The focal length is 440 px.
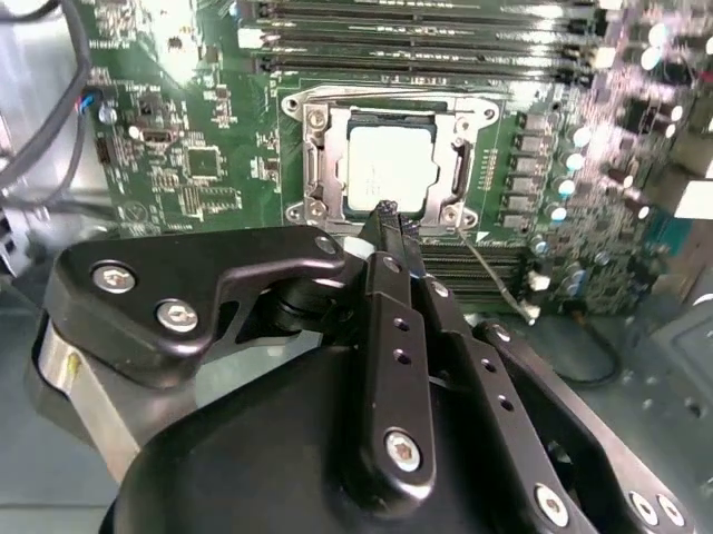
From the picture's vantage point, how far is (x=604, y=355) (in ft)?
0.790

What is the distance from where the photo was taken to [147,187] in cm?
22.7

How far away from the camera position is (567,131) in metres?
0.215

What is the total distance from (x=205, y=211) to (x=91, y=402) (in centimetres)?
17.7

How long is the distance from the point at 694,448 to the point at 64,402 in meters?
0.234

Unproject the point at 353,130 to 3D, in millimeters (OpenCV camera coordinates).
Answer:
(0, -63, 206)

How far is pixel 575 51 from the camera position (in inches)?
7.52

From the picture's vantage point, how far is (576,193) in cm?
23.2

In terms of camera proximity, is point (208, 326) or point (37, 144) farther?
point (37, 144)

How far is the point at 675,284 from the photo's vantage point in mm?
234

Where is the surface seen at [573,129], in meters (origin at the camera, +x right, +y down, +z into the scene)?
(0.105, -0.065, 0.210)

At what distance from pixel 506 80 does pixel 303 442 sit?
0.193m

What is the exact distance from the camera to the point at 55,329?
7.1 centimetres

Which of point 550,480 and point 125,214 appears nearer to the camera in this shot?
point 550,480

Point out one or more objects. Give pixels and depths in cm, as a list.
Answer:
- cpu (388,166): 21.5 cm

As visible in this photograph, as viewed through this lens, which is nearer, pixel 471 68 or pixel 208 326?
pixel 208 326

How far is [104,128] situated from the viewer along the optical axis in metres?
0.211

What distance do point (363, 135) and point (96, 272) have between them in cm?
15.7
